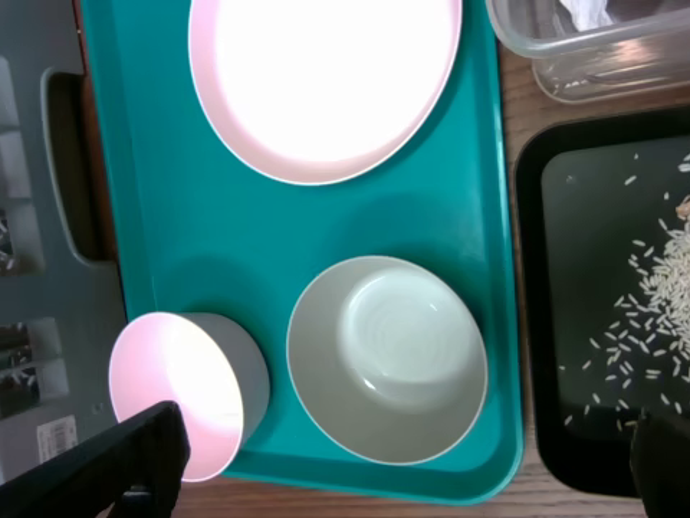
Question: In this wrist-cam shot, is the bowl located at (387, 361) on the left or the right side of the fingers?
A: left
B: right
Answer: A

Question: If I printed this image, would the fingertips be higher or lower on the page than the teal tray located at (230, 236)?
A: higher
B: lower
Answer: B

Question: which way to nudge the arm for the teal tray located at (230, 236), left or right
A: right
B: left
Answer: B

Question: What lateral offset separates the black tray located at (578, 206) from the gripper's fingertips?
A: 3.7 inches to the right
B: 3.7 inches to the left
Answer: A

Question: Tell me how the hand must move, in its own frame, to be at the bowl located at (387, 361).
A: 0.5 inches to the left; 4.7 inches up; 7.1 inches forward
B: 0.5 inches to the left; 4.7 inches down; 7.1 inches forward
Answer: B

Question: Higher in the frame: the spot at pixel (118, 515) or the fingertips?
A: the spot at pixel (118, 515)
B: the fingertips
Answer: B

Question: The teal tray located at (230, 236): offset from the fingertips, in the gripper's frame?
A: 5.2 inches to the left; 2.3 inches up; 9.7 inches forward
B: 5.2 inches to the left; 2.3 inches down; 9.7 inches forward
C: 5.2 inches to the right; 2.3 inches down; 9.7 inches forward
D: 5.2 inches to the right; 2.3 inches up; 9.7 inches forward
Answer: B

